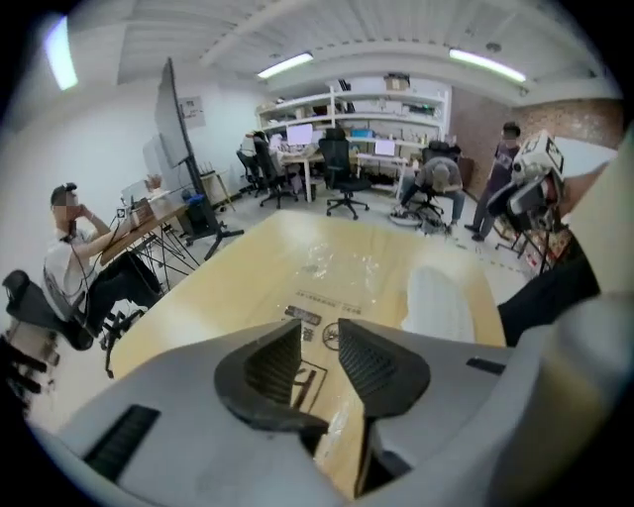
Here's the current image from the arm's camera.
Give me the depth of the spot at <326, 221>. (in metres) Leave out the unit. 0.43
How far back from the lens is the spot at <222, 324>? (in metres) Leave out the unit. 0.19
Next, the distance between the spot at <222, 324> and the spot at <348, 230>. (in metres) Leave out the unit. 0.34
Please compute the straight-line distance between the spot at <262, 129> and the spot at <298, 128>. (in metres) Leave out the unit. 1.31
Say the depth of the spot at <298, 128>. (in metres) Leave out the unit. 2.42
